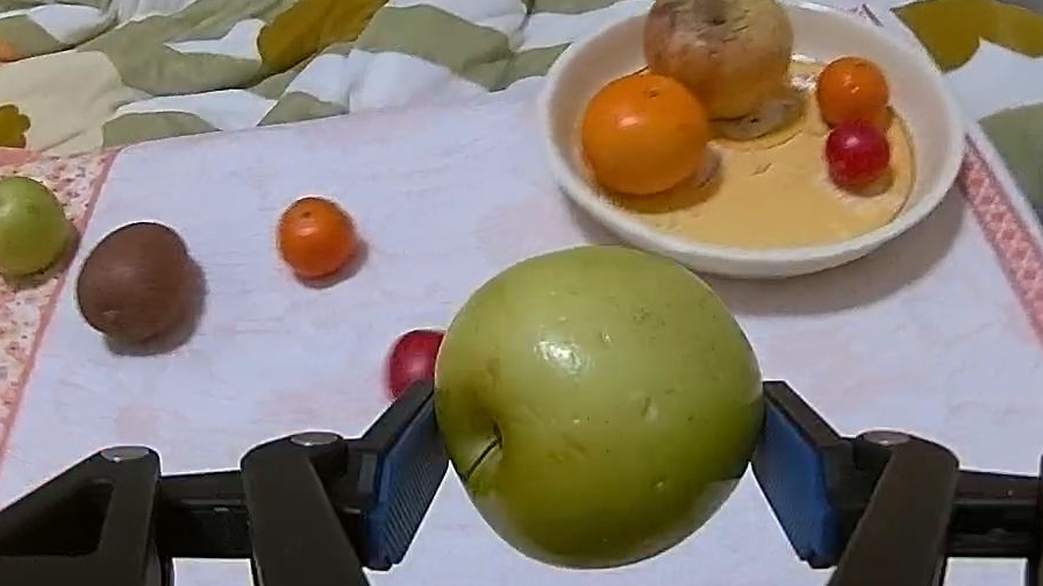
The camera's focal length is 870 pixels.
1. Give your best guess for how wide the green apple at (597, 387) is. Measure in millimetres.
46 millimeters.
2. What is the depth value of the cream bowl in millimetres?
461 millimeters.
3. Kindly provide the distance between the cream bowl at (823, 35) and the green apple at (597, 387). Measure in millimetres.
387 millimeters.
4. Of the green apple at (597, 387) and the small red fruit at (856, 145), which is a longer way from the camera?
The small red fruit.
